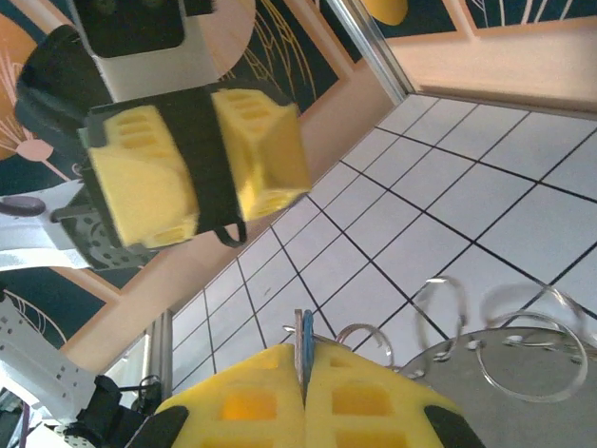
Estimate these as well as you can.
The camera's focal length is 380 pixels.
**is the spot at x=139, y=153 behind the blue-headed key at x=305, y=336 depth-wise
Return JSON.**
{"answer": true}

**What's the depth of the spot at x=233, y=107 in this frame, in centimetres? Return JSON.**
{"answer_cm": 14.8}

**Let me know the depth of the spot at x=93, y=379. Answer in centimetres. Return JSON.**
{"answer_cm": 53.2}

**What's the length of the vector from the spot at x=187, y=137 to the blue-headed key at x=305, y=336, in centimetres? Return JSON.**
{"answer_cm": 12.4}

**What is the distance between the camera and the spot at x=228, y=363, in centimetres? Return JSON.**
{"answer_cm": 58.7}

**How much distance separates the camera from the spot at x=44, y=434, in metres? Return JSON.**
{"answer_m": 0.479}

